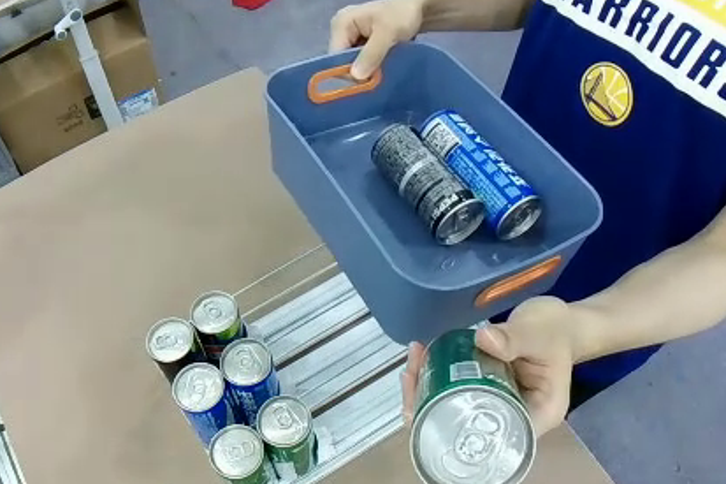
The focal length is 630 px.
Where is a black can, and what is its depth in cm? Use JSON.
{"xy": [419, 182], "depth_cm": 52.8}
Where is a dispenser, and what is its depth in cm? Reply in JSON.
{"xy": [345, 354], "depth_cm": 76.7}
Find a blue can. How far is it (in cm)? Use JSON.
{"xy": [477, 175], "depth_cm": 53.1}
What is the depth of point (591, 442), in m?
1.633
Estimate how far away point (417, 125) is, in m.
0.630
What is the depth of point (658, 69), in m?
0.497
